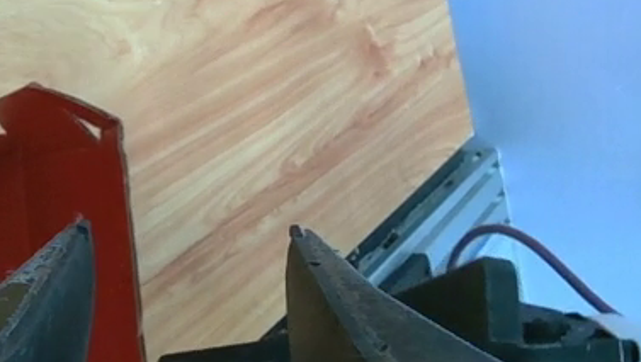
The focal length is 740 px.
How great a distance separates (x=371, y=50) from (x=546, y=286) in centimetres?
33.7

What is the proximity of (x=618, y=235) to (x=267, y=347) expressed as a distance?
1.868 feet

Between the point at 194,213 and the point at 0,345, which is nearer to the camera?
the point at 0,345

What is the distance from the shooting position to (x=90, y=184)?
0.20 meters

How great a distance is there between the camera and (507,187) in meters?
0.75

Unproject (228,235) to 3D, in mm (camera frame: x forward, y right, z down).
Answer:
(383, -49, 28)

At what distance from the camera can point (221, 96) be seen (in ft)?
1.26

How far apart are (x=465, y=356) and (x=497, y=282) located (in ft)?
0.34

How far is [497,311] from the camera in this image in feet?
0.62

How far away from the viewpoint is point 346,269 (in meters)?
0.12

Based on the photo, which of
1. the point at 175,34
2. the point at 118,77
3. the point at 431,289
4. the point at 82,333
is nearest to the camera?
the point at 82,333

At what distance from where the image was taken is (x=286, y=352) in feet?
0.74

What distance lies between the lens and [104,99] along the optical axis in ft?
1.03

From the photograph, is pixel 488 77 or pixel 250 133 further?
pixel 488 77

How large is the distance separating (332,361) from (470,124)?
2.002 ft

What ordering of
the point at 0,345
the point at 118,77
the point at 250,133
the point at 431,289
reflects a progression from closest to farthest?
the point at 0,345, the point at 431,289, the point at 118,77, the point at 250,133

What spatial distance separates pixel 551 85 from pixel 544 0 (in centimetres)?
7.6

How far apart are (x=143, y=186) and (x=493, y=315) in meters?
0.19

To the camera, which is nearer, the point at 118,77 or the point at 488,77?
the point at 118,77

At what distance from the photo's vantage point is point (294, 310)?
137 millimetres

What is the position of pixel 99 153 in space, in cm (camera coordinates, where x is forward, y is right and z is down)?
(19.7, -6.1, -0.7)

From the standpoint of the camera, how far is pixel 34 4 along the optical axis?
28.2cm

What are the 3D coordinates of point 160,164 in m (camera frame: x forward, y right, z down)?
(0.342, -0.077, -0.008)
